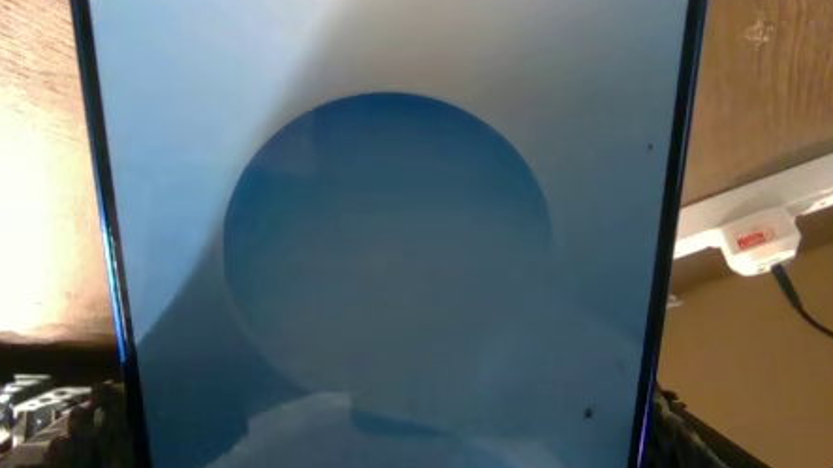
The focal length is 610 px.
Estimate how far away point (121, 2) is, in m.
0.072
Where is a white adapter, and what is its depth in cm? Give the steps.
Location: (738, 224)
Edges: (757, 180), (787, 259)
Size in the image = √((787 − 757)² + (259 − 180)²) = 85 px
Real size ≈ 6.1 cm
Distance = focal length × real size ÷ size in the image = 610 × 6.1 ÷ 85 = 43.8 cm
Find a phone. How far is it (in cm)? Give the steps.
Location: (388, 47)
Edges: (102, 208), (677, 208)
Size in the image = 677 − 102 = 575 px
Real size ≈ 7.5 cm
Distance = focal length × real size ÷ size in the image = 610 × 7.5 ÷ 575 = 8.0 cm
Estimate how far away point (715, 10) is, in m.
0.241
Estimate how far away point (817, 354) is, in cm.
73.8
